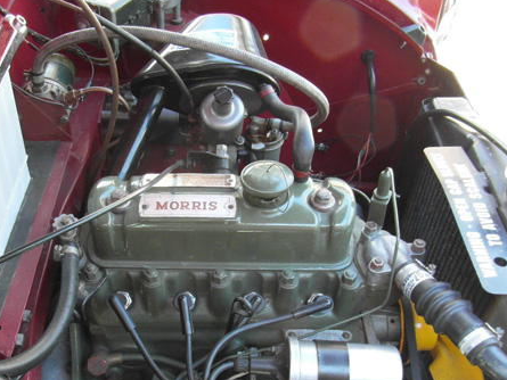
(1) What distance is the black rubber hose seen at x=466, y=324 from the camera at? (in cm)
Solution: ~79.0 cm
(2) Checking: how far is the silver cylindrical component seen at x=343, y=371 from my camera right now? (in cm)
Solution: ~85.5 cm
